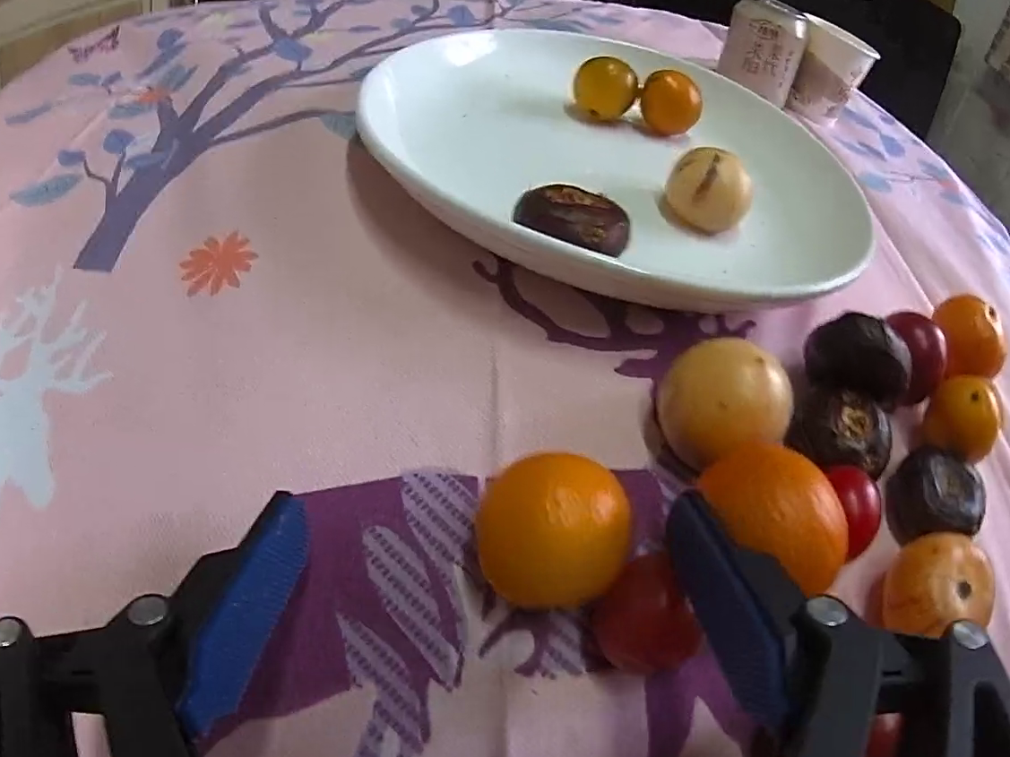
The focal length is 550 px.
Input: How wide should I open the fingers to get around the orange @ (553, 529)? Use millimeters.
Output: 35
Input: i need the depth for the red fruit @ (641, 615)
Use millimeters.
Output: 107
